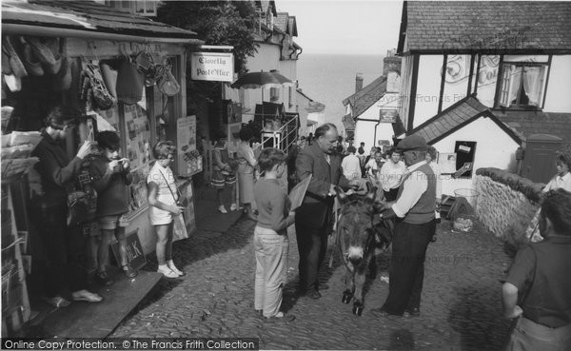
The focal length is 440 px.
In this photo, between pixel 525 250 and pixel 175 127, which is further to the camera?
pixel 175 127

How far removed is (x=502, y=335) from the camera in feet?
18.1

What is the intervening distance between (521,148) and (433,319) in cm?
1070

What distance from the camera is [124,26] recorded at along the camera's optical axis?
633 centimetres

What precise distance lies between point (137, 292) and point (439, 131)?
14.3 meters

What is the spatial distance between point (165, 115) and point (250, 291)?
3926mm

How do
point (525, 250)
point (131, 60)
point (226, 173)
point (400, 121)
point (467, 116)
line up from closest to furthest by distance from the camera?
1. point (525, 250)
2. point (131, 60)
3. point (226, 173)
4. point (467, 116)
5. point (400, 121)

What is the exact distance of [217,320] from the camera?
5562 millimetres

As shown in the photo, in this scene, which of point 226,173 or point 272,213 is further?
point 226,173

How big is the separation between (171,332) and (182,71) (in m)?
5.61

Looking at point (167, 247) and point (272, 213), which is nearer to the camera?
point (272, 213)

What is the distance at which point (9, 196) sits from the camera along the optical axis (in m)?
4.34

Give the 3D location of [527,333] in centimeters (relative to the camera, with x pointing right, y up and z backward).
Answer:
(189, -123, -340)

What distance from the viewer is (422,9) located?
59.9ft

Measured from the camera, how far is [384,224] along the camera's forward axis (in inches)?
263

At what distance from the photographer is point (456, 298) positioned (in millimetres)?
6754

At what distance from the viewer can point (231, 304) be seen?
6.01 m

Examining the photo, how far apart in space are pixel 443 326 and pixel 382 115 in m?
16.6

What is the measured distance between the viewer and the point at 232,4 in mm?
12773

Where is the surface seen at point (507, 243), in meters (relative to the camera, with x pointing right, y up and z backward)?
(5.06, -1.56, -9.93)

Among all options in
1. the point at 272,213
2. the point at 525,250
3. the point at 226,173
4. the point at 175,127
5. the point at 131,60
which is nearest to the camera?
the point at 525,250

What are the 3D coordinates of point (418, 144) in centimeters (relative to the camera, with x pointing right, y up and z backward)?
(161, 38, -529)

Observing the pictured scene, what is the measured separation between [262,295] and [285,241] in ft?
2.71
